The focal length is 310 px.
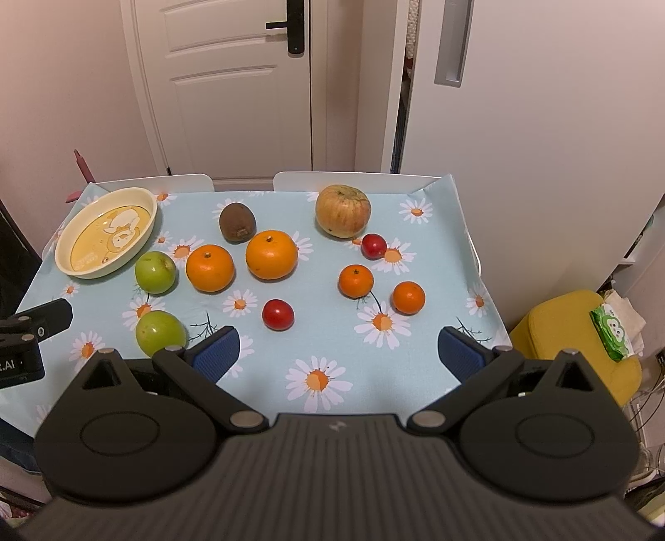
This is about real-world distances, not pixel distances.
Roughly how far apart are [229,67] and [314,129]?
0.466 m

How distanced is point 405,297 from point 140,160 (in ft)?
4.742

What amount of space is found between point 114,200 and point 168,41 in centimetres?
98.4

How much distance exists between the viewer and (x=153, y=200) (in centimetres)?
41.8

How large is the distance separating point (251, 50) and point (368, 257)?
1.089 m

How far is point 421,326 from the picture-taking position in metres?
0.325

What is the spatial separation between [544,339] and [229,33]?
1486 mm

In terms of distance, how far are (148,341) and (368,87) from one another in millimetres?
756

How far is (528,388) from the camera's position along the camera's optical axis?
2.98 inches

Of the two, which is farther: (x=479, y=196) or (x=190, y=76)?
(x=190, y=76)

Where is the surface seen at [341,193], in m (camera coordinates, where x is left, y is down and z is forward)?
(-0.007, -0.078, 0.384)

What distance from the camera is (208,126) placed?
1.245m

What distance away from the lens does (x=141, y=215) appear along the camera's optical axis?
43.5cm

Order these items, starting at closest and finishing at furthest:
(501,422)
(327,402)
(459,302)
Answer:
(501,422) < (327,402) < (459,302)

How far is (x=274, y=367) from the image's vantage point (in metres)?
0.289

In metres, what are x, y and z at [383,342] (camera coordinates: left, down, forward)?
(-0.049, 0.090, 0.310)

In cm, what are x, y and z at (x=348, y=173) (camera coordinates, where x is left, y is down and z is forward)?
(-1.9, -12.5, 46.0)

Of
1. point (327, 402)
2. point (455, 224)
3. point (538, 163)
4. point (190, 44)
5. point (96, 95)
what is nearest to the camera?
point (327, 402)

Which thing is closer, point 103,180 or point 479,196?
point 479,196

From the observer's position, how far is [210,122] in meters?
1.234

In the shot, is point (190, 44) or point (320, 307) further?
point (190, 44)

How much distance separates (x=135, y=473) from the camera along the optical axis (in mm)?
35

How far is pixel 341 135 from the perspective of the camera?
1.297 m
